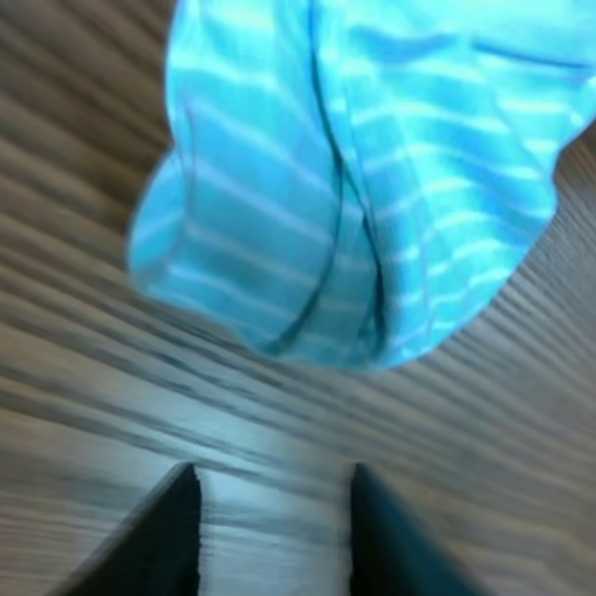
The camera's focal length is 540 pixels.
For alignment with the garment near <350, 201>, the direction of travel is right.
The garment near <350, 201> lies ahead of the gripper tips, along the gripper axis, by 4 centimeters.
